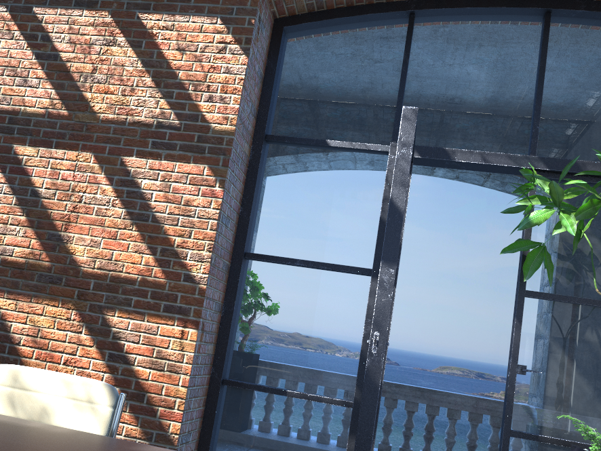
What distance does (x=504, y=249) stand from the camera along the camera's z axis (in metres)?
3.51

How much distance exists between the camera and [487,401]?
6628 millimetres

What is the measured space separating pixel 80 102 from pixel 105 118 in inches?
8.5

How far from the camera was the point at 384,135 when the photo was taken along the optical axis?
13.2 feet

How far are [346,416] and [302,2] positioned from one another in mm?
2722

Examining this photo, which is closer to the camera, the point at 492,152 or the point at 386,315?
the point at 386,315

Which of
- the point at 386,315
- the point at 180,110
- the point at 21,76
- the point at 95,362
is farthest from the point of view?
the point at 21,76

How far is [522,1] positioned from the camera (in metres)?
4.01

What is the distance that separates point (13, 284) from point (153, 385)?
3.68ft

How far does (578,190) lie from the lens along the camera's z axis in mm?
3534

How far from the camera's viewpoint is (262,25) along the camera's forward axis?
4008 mm

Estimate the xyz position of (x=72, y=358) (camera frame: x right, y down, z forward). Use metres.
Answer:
(-1.36, 0.79, 3.51)

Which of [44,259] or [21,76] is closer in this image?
[44,259]

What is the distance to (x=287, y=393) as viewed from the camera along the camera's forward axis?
371 cm

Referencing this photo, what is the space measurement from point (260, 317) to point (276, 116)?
138 cm

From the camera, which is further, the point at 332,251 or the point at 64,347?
the point at 332,251

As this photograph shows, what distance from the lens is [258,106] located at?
13.6 feet

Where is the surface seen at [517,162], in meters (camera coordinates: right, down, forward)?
(1.34, -0.39, 3.77)

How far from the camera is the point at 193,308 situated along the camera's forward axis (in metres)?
3.47

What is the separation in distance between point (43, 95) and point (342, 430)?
9.45ft

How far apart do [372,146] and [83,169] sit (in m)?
1.86

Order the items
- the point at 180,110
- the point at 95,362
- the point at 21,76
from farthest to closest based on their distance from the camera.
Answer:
the point at 21,76
the point at 180,110
the point at 95,362

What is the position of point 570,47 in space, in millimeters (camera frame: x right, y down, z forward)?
(1737, -1143, 3977)
